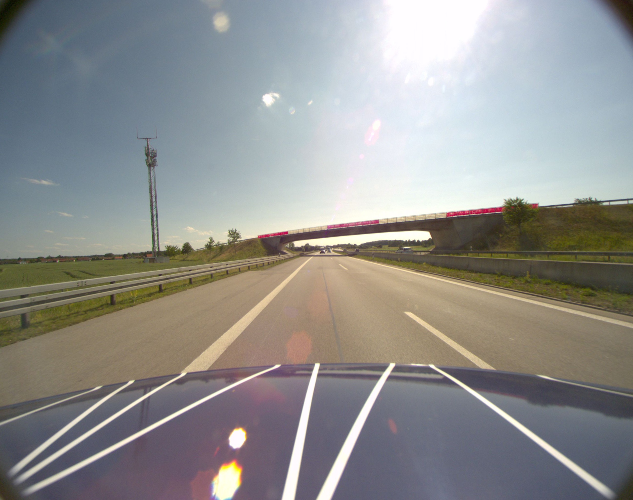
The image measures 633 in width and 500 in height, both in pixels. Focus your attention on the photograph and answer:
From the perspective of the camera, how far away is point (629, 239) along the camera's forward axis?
93.1 feet

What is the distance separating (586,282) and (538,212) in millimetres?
36729

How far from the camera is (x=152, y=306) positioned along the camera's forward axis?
283 inches

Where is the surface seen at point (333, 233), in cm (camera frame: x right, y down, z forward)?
(415, -524, 6008)

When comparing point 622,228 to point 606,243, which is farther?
point 622,228

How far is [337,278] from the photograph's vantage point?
12.5m

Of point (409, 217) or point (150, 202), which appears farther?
point (150, 202)

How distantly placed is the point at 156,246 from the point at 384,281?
79.0 m

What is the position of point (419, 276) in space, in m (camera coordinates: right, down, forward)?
(5.69, 1.33, 12.37)

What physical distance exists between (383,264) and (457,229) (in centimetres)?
3151

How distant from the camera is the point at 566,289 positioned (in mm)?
6977

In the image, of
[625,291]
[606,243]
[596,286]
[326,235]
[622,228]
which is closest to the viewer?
[625,291]

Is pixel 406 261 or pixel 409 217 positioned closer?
pixel 406 261

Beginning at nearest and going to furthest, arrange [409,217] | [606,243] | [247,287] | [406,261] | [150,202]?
1. [247,287]
2. [406,261]
3. [606,243]
4. [409,217]
5. [150,202]

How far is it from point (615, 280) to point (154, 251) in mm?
85467

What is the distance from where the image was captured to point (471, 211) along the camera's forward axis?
42851 mm

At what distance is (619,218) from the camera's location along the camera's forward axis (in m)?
31.5

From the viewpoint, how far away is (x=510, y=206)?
111 feet

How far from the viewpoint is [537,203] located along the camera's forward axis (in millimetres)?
38387

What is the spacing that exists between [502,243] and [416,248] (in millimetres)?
14462

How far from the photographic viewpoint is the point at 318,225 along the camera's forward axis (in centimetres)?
5682

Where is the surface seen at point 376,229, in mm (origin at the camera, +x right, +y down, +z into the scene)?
(14204, -5496, 53846)

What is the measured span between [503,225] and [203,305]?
1893 inches
